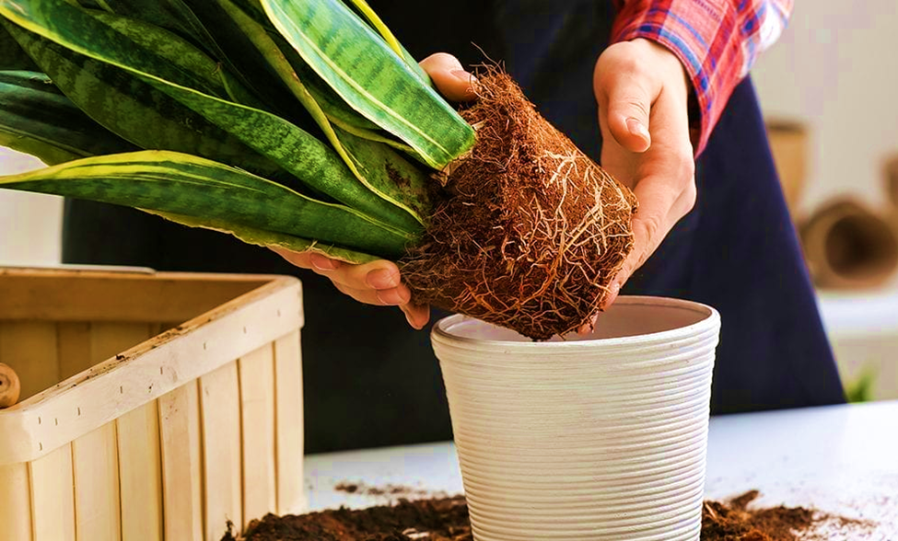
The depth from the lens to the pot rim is 89.8 cm.
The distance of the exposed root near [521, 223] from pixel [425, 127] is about 7.2 cm.
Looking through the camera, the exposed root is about 93.1 cm away.
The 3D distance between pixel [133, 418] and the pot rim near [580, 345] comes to 24.4 cm.
